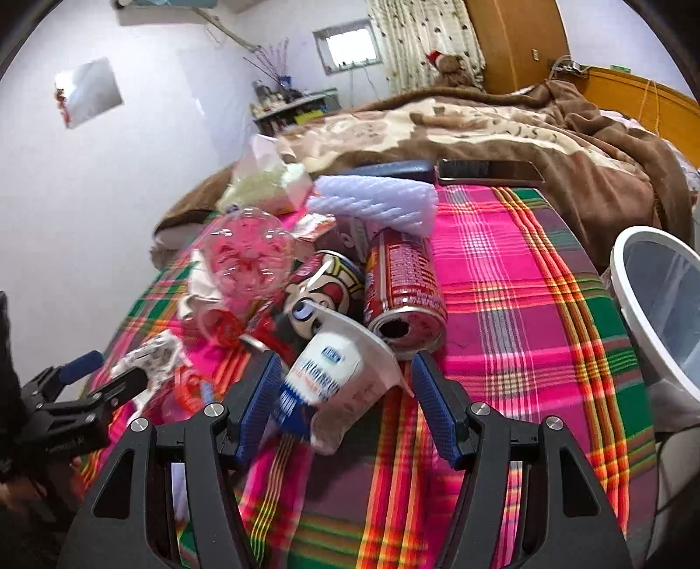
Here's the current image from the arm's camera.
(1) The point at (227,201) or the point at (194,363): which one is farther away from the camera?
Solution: the point at (227,201)
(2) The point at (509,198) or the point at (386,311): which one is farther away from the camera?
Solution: the point at (509,198)
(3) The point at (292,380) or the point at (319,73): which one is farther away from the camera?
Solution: the point at (319,73)
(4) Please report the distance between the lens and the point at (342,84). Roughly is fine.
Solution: 78 in
